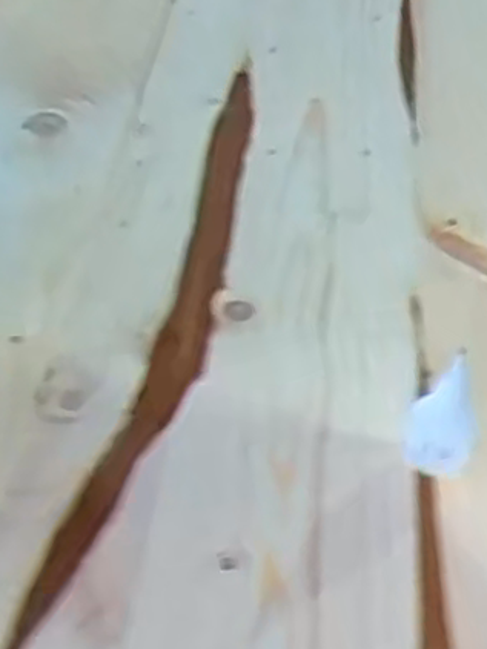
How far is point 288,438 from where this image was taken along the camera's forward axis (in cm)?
54.2

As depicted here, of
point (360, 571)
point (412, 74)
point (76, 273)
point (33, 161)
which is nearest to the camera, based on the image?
point (360, 571)

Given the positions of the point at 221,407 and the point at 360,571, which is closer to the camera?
the point at 360,571

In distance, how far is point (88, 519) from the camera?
1.639 feet

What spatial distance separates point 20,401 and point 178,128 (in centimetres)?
29.9

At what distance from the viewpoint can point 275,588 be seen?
1.575ft

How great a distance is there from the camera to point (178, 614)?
1.533 ft

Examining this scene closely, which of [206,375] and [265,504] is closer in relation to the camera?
[265,504]

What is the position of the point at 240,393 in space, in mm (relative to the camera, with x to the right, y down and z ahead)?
(-1, 38, 564)

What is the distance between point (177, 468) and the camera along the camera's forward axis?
51.6cm

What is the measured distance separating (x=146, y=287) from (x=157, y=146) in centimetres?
16.6

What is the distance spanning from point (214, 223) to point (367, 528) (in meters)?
0.252

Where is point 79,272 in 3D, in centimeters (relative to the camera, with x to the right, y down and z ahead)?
(-9.9, -3.1, 62.9)

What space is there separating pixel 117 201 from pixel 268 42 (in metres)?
0.257

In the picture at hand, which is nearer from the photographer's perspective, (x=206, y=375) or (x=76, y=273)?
(x=206, y=375)

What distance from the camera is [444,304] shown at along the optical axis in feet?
2.060

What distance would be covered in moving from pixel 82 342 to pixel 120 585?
16.7cm

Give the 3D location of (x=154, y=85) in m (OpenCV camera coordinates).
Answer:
(-0.067, -0.184, 0.795)

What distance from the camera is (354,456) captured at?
0.535 m

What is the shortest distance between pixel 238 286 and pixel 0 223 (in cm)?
15.1

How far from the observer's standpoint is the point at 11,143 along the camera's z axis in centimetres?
74.3

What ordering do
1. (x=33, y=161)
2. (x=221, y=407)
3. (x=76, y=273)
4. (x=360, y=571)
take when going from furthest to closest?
(x=33, y=161), (x=76, y=273), (x=221, y=407), (x=360, y=571)

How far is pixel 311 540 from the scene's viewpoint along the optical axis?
498mm
